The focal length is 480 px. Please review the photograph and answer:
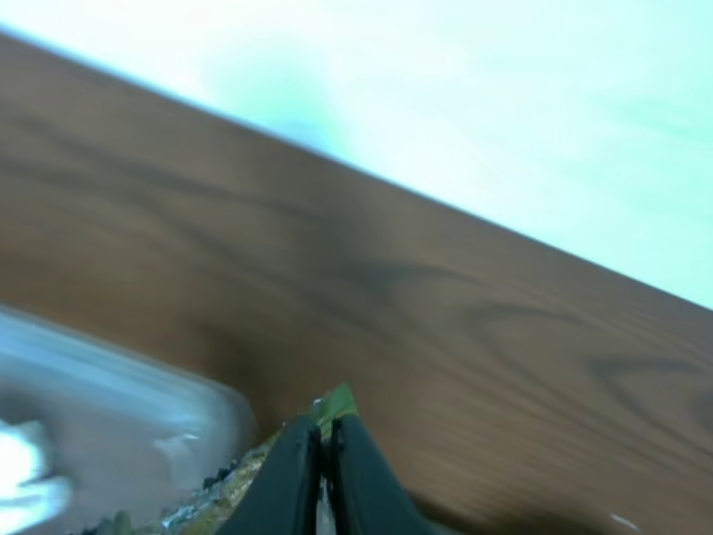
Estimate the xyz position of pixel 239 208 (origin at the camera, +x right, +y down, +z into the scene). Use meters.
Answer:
(-0.092, -0.046, 0.376)

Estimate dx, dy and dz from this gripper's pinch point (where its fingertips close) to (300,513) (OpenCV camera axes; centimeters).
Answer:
(0.0, -0.1, -3.2)

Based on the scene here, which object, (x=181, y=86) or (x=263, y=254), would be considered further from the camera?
(x=181, y=86)

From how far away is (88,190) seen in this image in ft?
1.137

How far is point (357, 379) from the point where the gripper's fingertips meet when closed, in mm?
246

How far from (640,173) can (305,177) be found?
0.254m

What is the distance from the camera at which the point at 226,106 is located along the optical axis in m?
0.413

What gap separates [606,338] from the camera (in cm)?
41.6

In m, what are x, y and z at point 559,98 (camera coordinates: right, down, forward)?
(0.135, -0.113, 0.331)

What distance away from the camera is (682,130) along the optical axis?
32.7 cm

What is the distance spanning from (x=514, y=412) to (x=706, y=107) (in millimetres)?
234

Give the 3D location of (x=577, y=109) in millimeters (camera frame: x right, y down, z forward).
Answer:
(148, -107, 334)

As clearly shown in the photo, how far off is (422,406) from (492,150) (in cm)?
20.0

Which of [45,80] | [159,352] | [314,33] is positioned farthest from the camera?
[45,80]

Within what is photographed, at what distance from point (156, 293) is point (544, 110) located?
0.296 metres

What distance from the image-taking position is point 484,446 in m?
0.340

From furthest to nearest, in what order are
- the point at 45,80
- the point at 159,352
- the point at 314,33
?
the point at 45,80 → the point at 314,33 → the point at 159,352

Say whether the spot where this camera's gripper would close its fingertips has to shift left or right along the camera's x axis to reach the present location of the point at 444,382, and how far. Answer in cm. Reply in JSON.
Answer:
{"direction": "right", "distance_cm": 7.1}

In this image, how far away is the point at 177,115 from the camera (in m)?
0.404

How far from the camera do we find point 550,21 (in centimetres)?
29.4

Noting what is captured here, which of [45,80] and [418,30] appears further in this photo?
[45,80]

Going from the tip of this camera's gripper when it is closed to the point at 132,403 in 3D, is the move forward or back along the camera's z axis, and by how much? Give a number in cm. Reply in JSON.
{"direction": "forward", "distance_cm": 19.1}

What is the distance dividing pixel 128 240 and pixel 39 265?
2.33 inches

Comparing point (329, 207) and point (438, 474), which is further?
point (329, 207)

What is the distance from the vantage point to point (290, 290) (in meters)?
0.355

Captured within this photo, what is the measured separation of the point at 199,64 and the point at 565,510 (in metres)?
0.431

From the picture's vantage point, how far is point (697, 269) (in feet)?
1.388
